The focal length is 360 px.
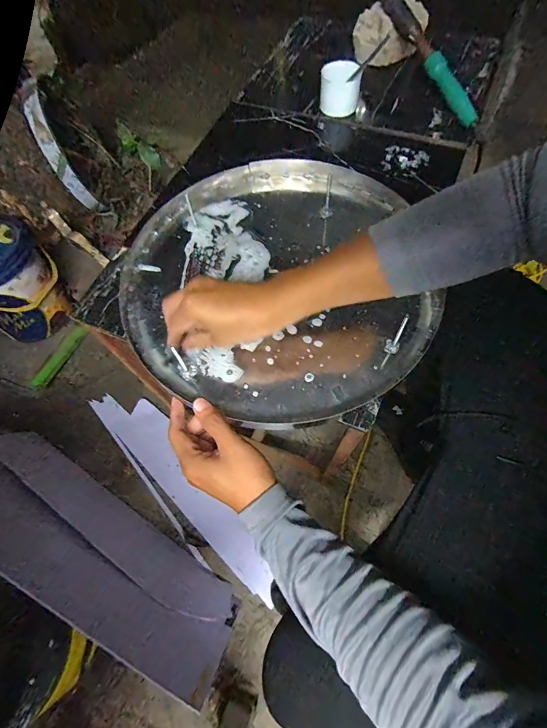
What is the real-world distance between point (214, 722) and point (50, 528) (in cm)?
53.4

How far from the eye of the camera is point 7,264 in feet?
2.679

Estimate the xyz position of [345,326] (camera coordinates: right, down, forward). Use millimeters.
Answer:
(89, -47, 440)

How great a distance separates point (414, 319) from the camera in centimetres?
43.1

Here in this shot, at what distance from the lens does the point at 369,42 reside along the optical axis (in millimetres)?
642

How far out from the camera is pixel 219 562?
872mm

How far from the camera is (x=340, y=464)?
36.12 inches

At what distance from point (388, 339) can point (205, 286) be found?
8.76 inches

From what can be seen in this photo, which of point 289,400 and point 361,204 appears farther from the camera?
point 361,204

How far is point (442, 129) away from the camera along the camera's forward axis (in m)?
0.586

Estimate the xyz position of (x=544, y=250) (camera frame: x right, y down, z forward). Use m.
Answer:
(0.218, -0.091, 0.288)

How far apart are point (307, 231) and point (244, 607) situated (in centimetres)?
82.8

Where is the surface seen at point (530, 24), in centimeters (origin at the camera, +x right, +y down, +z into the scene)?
(42.2, -55.9, 58.7)

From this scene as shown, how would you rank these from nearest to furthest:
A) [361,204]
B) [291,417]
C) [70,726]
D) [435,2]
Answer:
1. [291,417]
2. [361,204]
3. [435,2]
4. [70,726]

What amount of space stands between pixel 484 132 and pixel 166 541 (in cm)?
103.7

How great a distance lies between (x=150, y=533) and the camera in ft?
2.818

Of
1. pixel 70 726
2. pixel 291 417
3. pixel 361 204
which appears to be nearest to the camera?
pixel 291 417

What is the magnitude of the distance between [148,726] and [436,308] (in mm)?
997

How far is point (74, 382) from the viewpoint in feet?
3.316

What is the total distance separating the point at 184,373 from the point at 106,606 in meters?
0.550

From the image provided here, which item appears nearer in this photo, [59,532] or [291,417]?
[291,417]

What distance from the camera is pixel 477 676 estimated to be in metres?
0.268

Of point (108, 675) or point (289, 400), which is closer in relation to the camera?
point (289, 400)
